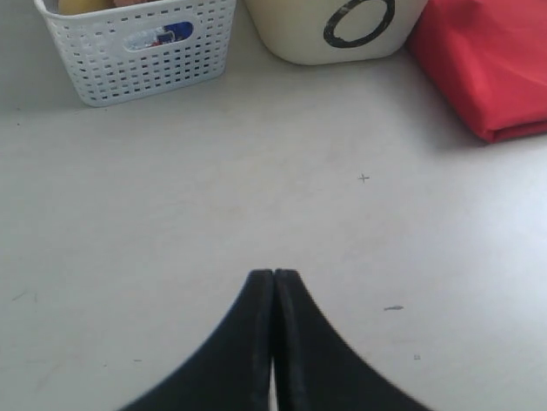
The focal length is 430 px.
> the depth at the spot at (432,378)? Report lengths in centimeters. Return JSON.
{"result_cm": 27.1}
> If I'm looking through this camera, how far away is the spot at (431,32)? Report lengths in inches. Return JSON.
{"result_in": 15.8}
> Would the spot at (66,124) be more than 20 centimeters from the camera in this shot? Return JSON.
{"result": true}
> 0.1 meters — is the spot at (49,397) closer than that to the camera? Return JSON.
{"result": false}
